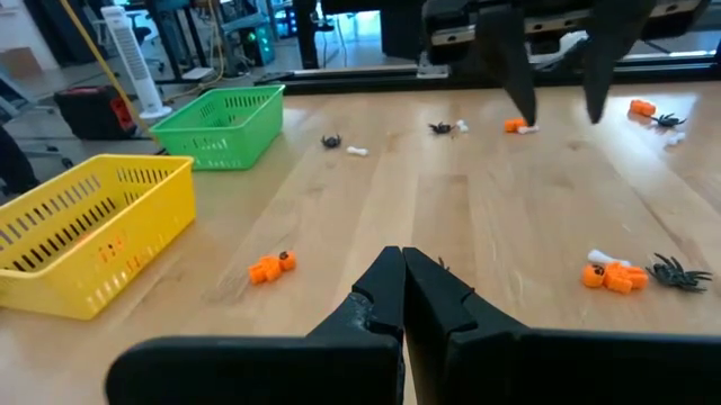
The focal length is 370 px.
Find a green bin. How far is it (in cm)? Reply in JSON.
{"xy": [221, 131], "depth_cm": 38.6}
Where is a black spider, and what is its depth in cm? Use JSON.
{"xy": [667, 271], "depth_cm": 22.8}
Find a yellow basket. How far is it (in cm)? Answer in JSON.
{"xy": [53, 271], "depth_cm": 21.2}
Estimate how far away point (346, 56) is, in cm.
353.4
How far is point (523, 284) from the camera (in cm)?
23.7
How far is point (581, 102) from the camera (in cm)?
48.7
